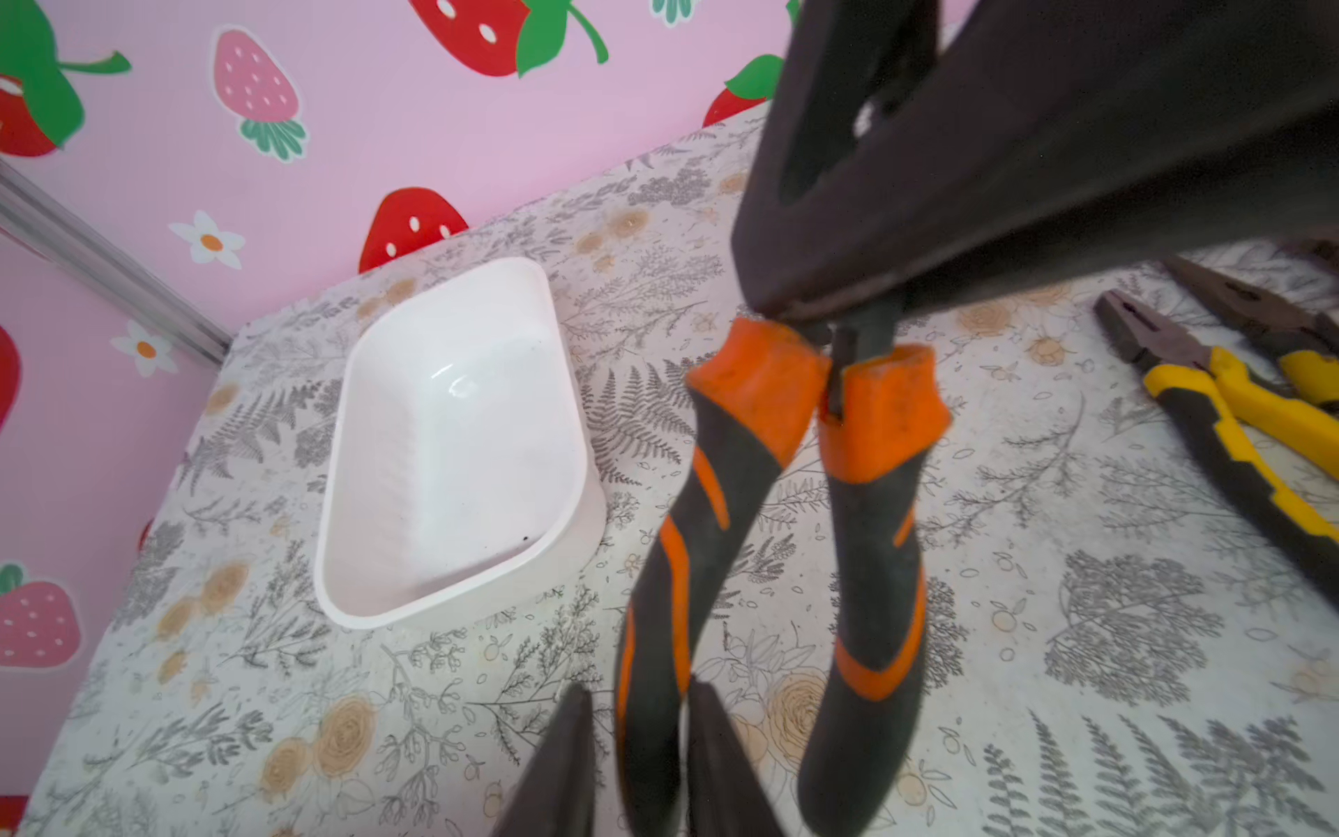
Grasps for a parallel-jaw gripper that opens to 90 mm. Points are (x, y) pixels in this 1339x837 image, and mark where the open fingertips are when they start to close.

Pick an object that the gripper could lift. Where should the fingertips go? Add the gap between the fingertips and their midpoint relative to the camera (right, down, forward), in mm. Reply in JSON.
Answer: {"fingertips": [[556, 402], [613, 382]], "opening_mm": 39, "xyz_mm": [-44, -24, 293]}

